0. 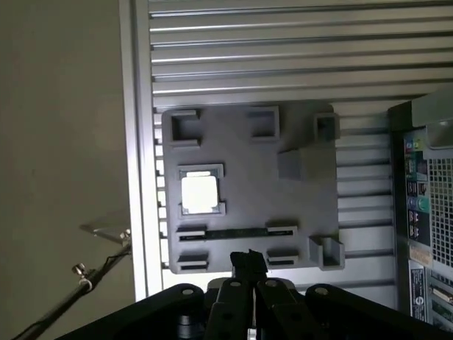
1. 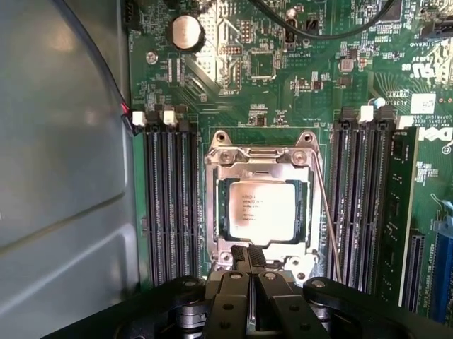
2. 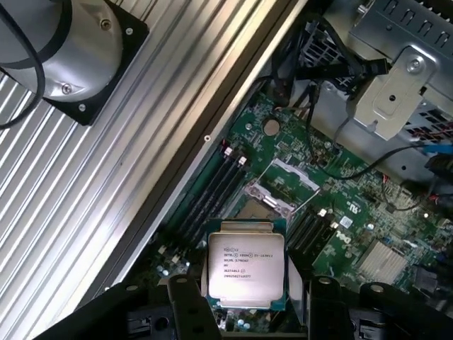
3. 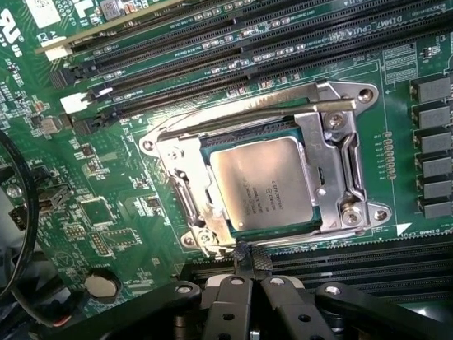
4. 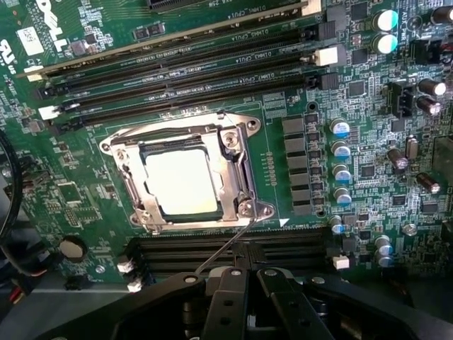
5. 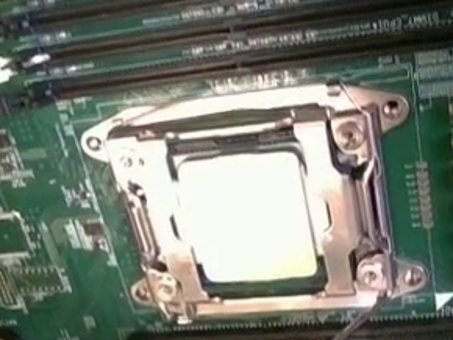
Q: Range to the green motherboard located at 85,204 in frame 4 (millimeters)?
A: 204
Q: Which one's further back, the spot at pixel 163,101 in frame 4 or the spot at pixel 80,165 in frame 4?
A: spot at pixel 80,165 in frame 4
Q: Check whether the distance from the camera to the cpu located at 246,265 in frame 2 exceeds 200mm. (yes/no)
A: No
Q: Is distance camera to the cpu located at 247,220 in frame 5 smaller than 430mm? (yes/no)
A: Yes
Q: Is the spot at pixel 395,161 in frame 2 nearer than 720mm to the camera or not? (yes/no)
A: Yes
